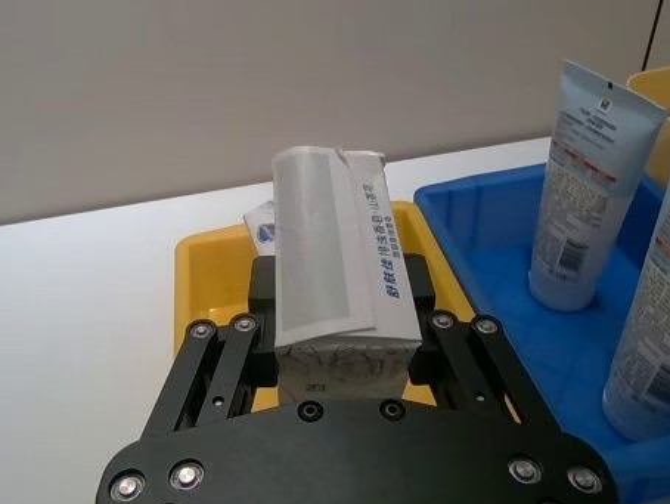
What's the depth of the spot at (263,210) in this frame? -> 394mm
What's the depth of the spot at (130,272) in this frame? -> 519mm
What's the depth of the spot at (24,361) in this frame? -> 449mm
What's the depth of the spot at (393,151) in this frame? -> 624mm
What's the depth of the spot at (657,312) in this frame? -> 311mm
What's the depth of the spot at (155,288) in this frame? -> 501mm
